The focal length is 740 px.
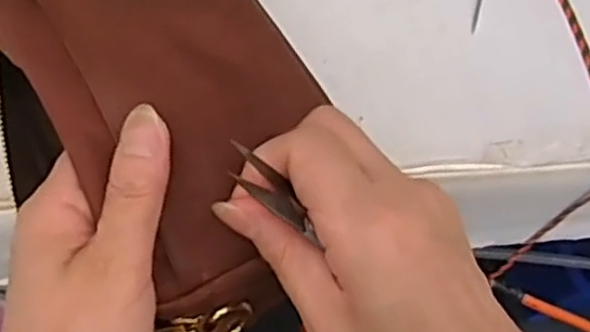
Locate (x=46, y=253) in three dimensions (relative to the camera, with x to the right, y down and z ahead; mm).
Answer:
(-87, 30, 258)

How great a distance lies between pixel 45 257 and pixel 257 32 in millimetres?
132

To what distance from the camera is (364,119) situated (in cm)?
39.1

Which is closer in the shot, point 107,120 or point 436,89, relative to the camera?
point 107,120

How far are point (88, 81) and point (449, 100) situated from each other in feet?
0.665

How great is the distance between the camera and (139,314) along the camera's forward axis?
25.8cm

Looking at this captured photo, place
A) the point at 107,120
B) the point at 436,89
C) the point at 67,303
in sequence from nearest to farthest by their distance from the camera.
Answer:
the point at 67,303 < the point at 107,120 < the point at 436,89

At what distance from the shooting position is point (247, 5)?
32.9 centimetres

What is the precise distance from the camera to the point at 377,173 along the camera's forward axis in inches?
10.10

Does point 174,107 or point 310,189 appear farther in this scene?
point 174,107

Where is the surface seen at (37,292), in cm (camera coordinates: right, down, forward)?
(-8.8, 4.3, 25.2)

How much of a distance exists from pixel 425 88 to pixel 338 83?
0.047 meters

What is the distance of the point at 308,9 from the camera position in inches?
16.48

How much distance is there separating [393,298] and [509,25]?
243 mm

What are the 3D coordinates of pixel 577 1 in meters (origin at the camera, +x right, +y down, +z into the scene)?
(0.166, -0.097, 0.440)

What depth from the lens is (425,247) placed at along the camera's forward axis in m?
0.247

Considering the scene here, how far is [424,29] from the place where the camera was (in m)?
0.423

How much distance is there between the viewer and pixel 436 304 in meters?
0.246

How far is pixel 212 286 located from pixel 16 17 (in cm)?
13.3

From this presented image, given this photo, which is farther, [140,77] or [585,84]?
[585,84]

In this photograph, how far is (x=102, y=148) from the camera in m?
0.278

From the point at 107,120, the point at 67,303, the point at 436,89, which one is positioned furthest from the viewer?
the point at 436,89

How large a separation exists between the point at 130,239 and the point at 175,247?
27 mm
